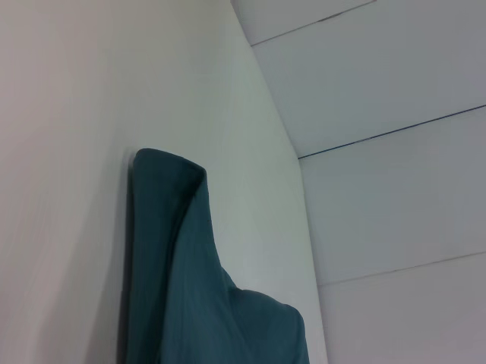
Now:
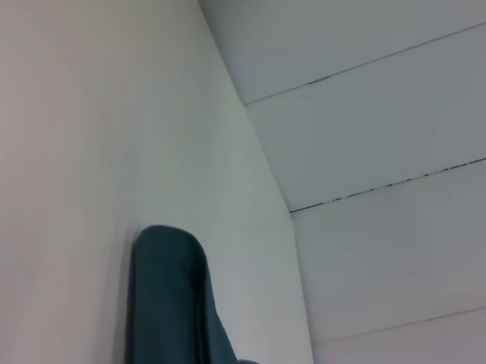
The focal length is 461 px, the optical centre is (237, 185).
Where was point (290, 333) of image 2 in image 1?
[296, 273]
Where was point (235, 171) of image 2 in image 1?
[240, 110]
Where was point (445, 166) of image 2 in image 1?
[460, 109]
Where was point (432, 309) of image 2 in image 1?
[440, 252]
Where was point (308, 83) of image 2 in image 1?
[319, 20]
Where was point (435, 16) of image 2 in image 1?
out of view
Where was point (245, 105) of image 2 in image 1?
[253, 44]
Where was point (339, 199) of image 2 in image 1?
[349, 144]
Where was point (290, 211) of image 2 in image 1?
[299, 158]
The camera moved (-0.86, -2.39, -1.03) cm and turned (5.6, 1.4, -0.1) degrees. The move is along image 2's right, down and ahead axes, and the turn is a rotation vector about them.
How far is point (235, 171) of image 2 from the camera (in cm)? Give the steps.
Same point in image 1: (240, 110)
Lens distortion: small
Without the rotation = (240, 110) rotated by (-5.6, -1.4, 0.1) degrees = (229, 156)
Disparity in y = 156 - 171 = -15 px
Pixels from centre = 156 - 185 = -29 px
Depth = (focal length · move down - pixels from centre · move ahead) / disparity = (461 · (-2.39) - (-29) · (-1.03)) / (-15) = (-1101.79 - 29.87) / (-15) = -1131.66 / (-15) = 75.4 cm
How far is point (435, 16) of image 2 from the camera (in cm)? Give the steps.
Same point in image 1: out of view, so can't triangulate
Depth by eye ≈ 90.3 cm
